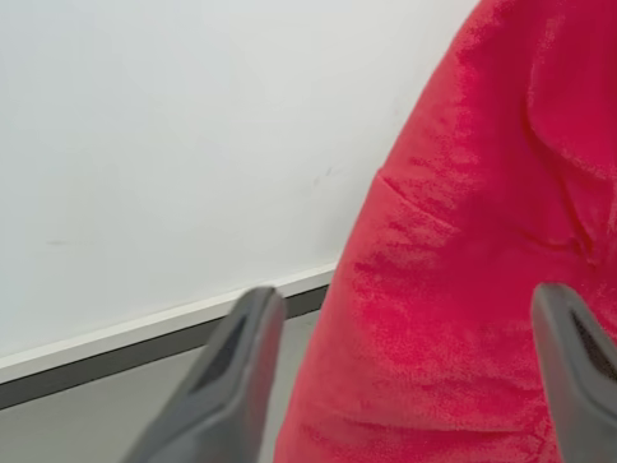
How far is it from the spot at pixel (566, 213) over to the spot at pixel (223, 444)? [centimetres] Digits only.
10.0
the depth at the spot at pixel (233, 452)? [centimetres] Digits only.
8.6
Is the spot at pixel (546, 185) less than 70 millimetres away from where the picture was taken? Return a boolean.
false
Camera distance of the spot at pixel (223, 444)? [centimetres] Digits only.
8.4
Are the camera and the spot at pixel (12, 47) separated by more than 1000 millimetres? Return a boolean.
false
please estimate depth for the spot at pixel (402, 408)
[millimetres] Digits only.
156
